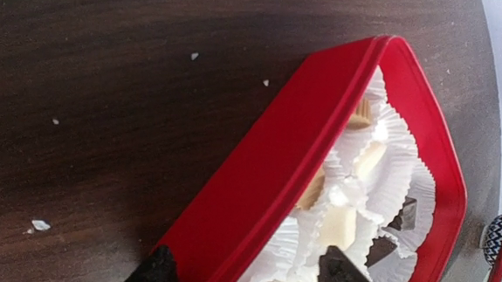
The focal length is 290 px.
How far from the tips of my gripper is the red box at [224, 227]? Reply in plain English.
The gap from the gripper tips to the red box at [224, 227] is around 15 millimetres.
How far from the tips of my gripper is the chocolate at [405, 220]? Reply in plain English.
The gap from the gripper tips to the chocolate at [405, 220] is around 161 millimetres.
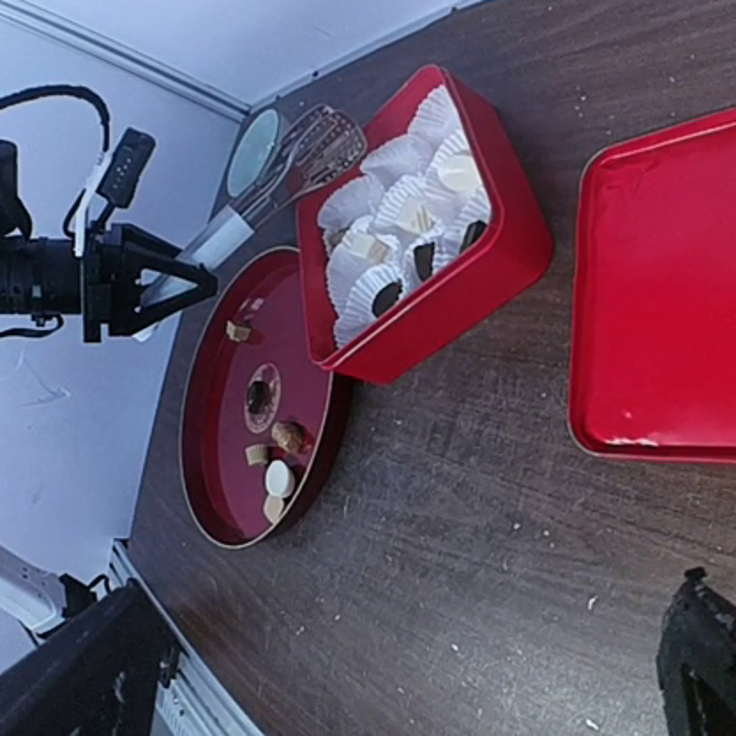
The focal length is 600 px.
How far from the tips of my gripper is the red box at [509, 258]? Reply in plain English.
The gap from the gripper tips to the red box at [509, 258] is around 279 millimetres.
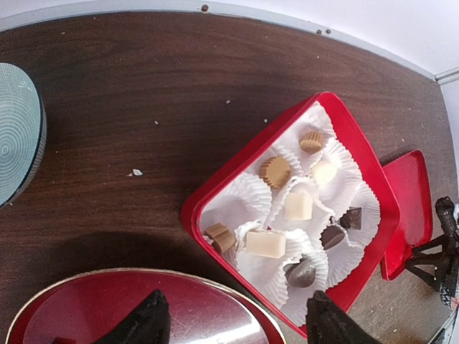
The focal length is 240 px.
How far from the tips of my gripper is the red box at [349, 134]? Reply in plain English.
The gap from the gripper tips to the red box at [349, 134] is around 212 millimetres.
